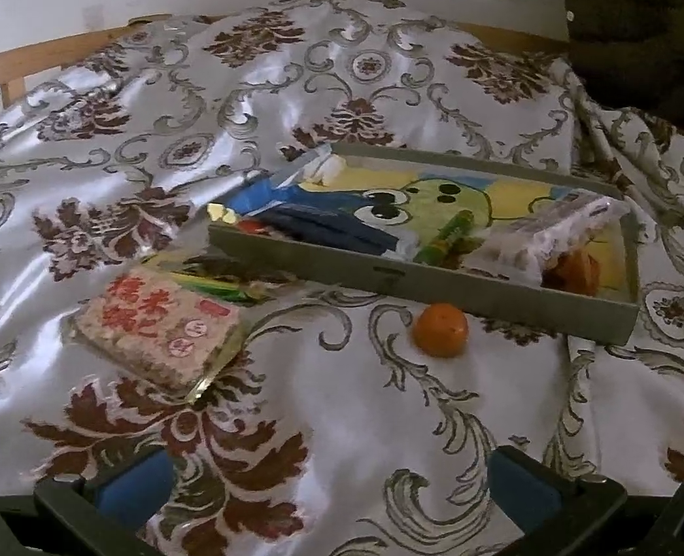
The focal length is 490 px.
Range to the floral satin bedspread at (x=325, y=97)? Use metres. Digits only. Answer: 0.665
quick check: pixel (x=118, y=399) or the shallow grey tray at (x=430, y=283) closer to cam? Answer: pixel (x=118, y=399)
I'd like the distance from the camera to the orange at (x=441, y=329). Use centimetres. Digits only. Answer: 31.2
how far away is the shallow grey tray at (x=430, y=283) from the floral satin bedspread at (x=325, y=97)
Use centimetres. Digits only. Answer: 41.7
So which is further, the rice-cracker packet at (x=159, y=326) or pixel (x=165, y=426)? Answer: rice-cracker packet at (x=159, y=326)
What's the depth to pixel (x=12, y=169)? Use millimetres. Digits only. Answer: 444
